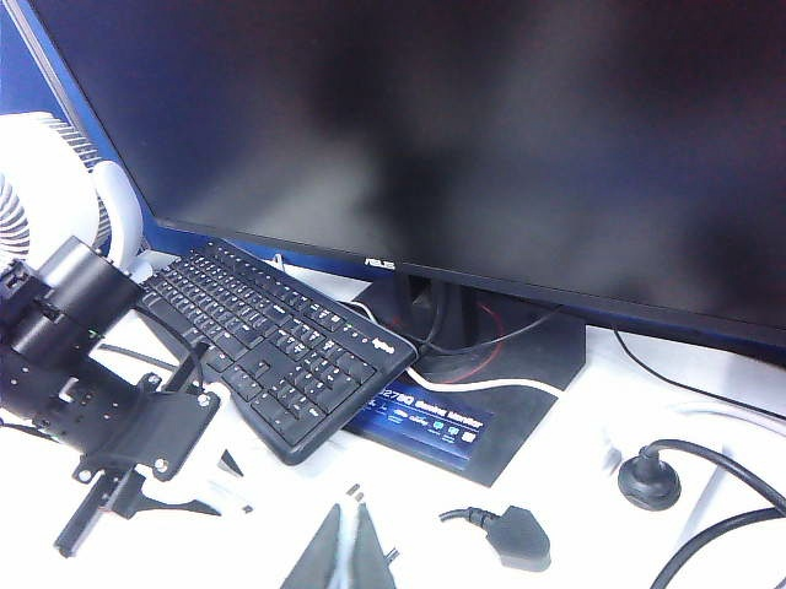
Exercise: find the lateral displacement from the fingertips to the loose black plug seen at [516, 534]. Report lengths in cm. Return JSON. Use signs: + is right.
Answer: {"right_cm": 7.7}
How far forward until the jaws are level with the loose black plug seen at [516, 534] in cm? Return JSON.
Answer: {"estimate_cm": 15.6}
